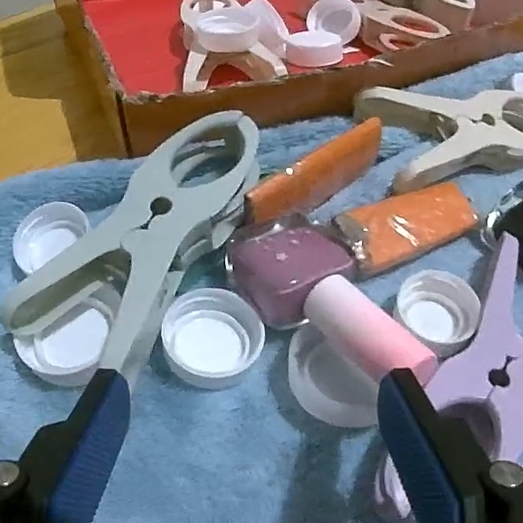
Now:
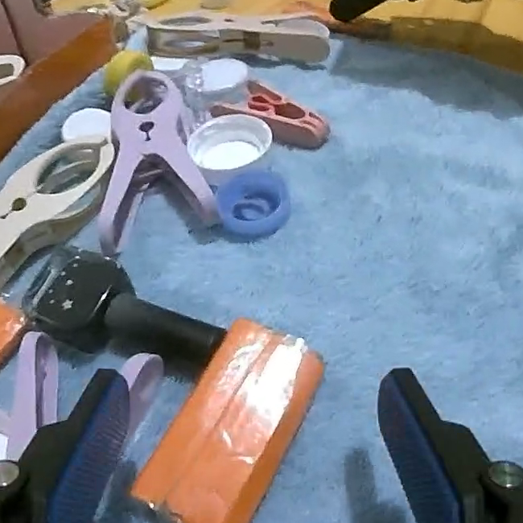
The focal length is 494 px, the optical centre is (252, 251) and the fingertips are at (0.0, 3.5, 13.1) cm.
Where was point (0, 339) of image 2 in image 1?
[455, 221]
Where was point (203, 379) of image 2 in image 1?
out of view
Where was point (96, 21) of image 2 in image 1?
out of view
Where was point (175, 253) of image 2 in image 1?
out of view
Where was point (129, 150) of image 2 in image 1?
out of view
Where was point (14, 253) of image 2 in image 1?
[470, 156]
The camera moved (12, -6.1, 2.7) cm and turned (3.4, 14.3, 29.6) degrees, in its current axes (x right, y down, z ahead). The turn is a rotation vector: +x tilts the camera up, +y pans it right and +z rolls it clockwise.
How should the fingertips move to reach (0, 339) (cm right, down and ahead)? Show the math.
Match in image 1: (455, 221)
Lens distortion: too large to triangulate
Estimated depth: about 17.2 cm
Right of the camera: about -9.8 cm
Down from the camera: about 3.4 cm
From the fingertips = (right, down, depth) - fingertips = (-9.8, 3.4, 17.2) - (0.0, 3.5, 13.1) = (-9.8, -0.1, 4.1) cm
Between the fingers? no
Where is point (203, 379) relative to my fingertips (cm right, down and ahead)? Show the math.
Match in image 1: out of view, so can't triangulate
Estimated depth: about 14.8 cm
Right of the camera = (x - centre x) * depth / focal length = (203 - 252) * 14.8 / 494 = -1.5 cm
Down from the camera = (y - centre y) * depth / focal length = (379 - 251) * 14.8 / 494 = 3.8 cm
From the fingertips = (right, down, depth) - fingertips = (-1.5, 3.8, 14.8) - (0.0, 3.5, 13.1) = (-1.5, 0.3, 1.7) cm
Between the fingers? no
